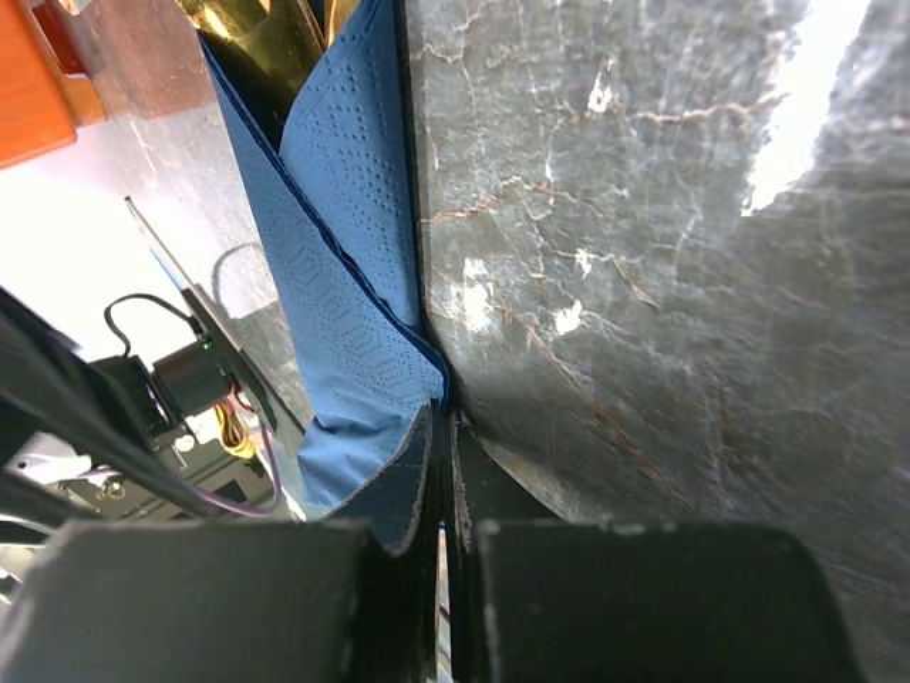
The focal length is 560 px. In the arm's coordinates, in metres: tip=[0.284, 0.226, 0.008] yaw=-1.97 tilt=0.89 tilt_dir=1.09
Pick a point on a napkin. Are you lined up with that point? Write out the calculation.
Napkin: at (349, 285)
Spot straight below the gripper: (455, 413)
Offset right in the image ~ -0.029 m
Offset up in the image ~ 0.032 m
Image right, in the arm's axes = (cos(yaw), sin(yaw)) = (cos(-1.97), sin(-1.97)) = (-0.389, -0.921)
Image up, in the arm's axes = (-sin(yaw), cos(yaw)) = (0.921, -0.389)
Move = offset right * image right + offset up * image up = -0.029 * (-0.389, -0.921) + 0.032 * (0.921, -0.389) = (0.041, 0.014) m
New position = tip + move = (0.284, 0.226) + (0.041, 0.014) = (0.325, 0.240) m
Distance to move = sqrt(0.041**2 + 0.014**2) = 0.043 m
Lined up (within 0.02 m)? 0.043 >= 0.02, so no
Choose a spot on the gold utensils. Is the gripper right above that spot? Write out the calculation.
Gold utensils: at (263, 36)
Spot straight below the gripper: (455, 413)
Offset right in the image ~ -0.056 m
Offset up in the image ~ 0.082 m
Image right, in the arm's axes = (cos(yaw), sin(yaw)) = (cos(-1.97), sin(-1.97)) = (-0.389, -0.921)
Image up, in the arm's axes = (-sin(yaw), cos(yaw)) = (0.921, -0.389)
Move = offset right * image right + offset up * image up = -0.056 * (-0.389, -0.921) + 0.082 * (0.921, -0.389) = (0.097, 0.020) m
New position = tip + move = (0.284, 0.226) + (0.097, 0.020) = (0.381, 0.246) m
Distance to move = sqrt(0.097**2 + 0.020**2) = 0.099 m
Lined up (within 0.02 m)? 0.099 >= 0.02, so no
